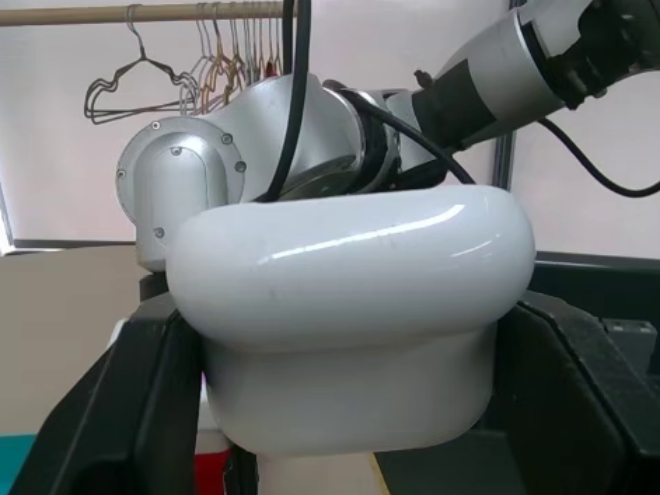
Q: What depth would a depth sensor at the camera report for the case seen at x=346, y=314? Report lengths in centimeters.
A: 7.6 centimeters
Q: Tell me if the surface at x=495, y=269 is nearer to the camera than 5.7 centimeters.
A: no
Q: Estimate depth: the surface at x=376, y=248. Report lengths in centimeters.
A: 7.6 centimeters
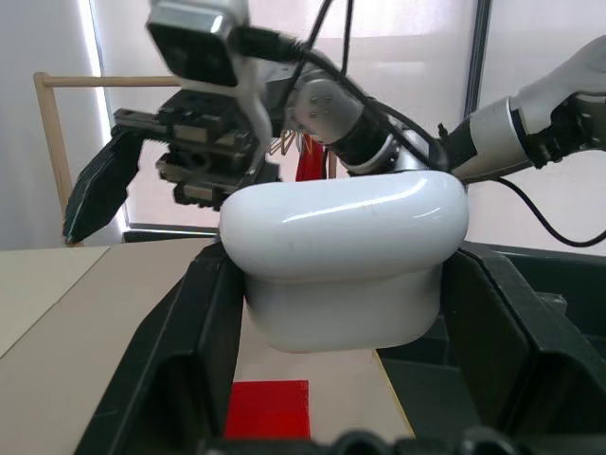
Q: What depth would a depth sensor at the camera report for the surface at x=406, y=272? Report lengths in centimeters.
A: 8.3 centimeters
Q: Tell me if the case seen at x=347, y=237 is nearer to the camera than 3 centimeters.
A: no
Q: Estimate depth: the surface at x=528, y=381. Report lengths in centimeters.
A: 6.1 centimeters
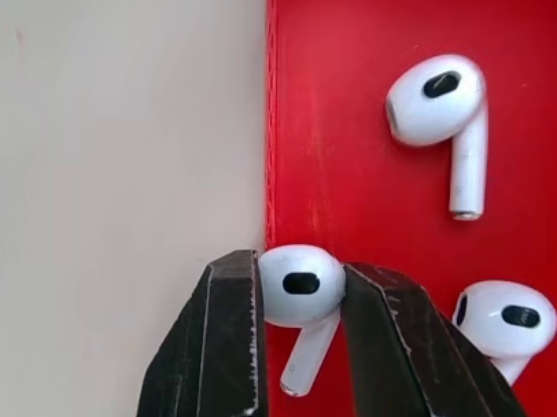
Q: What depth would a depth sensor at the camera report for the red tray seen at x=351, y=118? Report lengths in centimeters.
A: 11.5 centimeters
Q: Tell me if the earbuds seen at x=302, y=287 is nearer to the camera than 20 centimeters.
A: yes
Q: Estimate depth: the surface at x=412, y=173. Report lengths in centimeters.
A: 11.6 centimeters
